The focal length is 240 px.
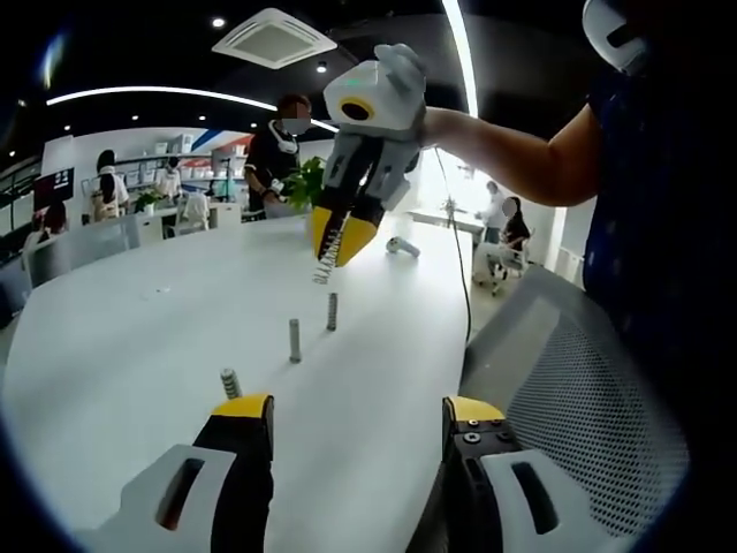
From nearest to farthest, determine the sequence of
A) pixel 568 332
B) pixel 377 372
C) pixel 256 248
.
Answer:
pixel 568 332, pixel 377 372, pixel 256 248

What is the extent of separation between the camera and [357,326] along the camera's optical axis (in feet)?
1.27

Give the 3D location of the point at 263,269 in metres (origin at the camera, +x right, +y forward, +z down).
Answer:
(-0.267, 0.593, -0.041)

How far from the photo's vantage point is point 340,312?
0.42 m

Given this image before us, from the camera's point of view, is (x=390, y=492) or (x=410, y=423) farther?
(x=410, y=423)

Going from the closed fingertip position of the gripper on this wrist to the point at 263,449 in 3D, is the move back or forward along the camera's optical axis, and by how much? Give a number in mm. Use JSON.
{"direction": "back", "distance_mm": 49}

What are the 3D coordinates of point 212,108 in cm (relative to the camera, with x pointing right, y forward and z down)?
(-304.9, 315.1, -349.2)

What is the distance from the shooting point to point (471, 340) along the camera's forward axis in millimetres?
375

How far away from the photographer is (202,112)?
3056 millimetres

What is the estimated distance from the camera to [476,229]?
3183mm

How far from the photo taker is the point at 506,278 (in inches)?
137.86

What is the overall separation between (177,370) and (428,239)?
4.080ft

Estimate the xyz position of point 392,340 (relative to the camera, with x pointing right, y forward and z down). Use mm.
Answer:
(39, 360, 84)

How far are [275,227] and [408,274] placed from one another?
0.82 meters

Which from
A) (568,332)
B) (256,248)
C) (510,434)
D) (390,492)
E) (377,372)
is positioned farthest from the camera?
(256,248)

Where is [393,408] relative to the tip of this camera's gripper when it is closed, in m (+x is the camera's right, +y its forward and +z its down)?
(0.026, 0.120, 0.074)

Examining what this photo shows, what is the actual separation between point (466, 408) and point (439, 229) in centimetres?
178.3

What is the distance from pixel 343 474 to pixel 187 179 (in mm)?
5064

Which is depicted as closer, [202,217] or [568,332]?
[568,332]

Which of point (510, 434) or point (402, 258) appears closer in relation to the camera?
point (510, 434)

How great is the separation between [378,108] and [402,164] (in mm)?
57

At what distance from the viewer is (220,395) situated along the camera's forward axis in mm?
211

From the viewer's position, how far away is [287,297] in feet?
1.48

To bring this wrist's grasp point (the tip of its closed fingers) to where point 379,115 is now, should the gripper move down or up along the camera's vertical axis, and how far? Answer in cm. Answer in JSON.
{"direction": "up", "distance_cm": 19.0}

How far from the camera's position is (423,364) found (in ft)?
1.02

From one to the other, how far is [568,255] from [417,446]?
15.747 feet

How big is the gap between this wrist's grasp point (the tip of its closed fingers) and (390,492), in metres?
0.11
